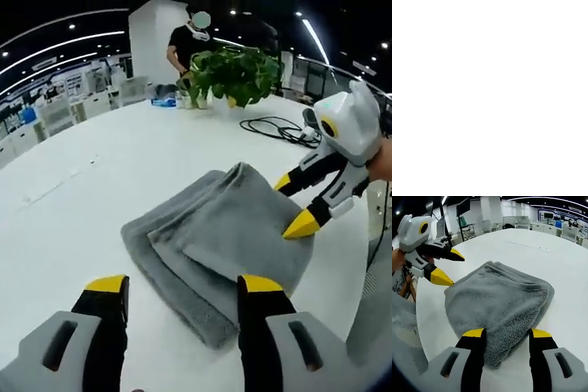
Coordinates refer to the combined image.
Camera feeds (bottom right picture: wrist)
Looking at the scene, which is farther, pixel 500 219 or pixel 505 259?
pixel 500 219

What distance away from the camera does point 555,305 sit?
144mm

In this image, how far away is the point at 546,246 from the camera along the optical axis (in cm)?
34.1

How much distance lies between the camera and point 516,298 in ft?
0.439

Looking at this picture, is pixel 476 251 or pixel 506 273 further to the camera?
pixel 476 251

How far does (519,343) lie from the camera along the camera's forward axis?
119 mm

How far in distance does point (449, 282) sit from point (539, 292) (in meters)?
0.164

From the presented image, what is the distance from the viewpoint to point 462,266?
334 mm

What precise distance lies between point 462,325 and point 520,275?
0.153m

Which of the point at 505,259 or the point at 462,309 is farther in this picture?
the point at 505,259

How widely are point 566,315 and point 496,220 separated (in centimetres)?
481.0

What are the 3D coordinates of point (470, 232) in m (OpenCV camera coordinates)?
(-0.611, -1.660, 1.906)

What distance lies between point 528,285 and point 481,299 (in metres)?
0.087

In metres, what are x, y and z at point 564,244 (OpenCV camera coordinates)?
(0.504, -0.354, 0.364)

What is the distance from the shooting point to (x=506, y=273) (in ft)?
0.617

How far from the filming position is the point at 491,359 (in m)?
0.088

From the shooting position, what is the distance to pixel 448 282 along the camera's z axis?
0.506 feet
